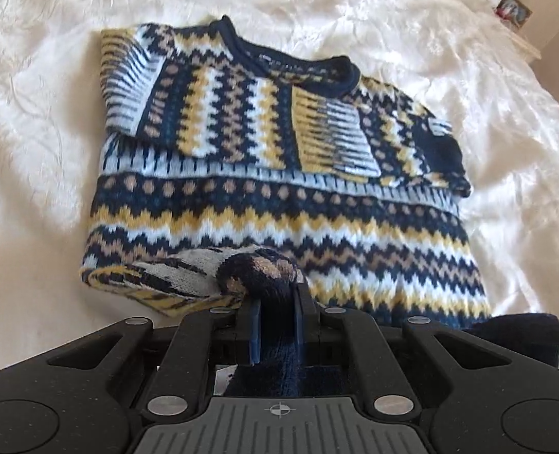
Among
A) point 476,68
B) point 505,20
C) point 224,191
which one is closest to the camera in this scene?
point 224,191

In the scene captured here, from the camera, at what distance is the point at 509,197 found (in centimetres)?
48.8

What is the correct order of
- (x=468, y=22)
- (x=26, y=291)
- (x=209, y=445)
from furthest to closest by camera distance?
(x=468, y=22) > (x=26, y=291) > (x=209, y=445)

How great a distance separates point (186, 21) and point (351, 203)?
297mm

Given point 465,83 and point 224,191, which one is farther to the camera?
point 465,83

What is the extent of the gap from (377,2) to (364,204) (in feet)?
1.927

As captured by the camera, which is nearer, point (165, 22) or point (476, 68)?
point (165, 22)

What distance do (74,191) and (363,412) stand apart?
0.278 m

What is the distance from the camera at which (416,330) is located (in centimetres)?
8.9

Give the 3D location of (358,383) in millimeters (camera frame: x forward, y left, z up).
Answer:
(69, -15, -31)

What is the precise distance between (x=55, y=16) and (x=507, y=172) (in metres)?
0.646

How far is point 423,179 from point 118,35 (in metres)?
0.375

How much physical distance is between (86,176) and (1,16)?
0.281 meters

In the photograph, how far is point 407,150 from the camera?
0.428 m

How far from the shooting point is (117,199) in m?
0.272

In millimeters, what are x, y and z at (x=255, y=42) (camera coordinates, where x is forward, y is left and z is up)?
(449, 31, 235)

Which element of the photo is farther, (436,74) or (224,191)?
(436,74)

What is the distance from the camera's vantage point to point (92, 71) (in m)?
0.326

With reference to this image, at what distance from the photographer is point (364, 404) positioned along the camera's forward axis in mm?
63

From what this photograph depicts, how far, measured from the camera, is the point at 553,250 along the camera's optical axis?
1.461 feet

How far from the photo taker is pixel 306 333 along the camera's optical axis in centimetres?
10.0

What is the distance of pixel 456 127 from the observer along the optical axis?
54.1 cm

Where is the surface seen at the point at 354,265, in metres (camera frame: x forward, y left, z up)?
(0.315, -0.063, -0.033)
